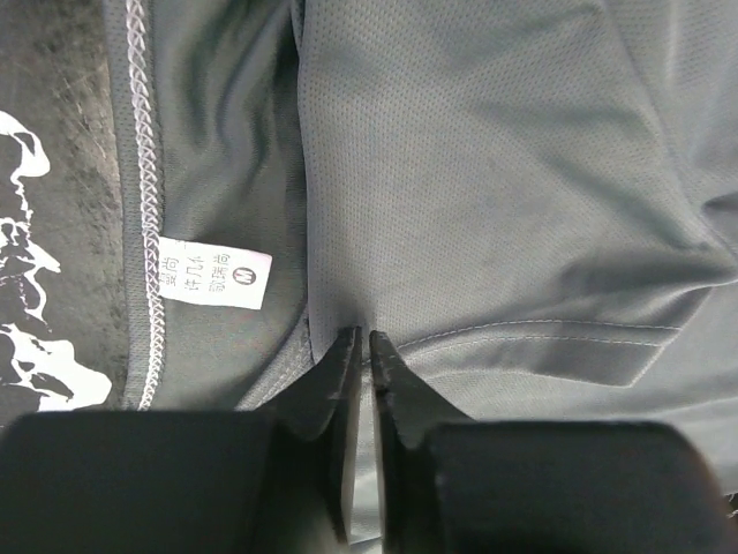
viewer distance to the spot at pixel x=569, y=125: 12.4 centimetres
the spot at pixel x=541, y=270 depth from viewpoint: 16.4 centimetres
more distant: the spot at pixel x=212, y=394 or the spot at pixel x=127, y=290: the spot at pixel x=212, y=394
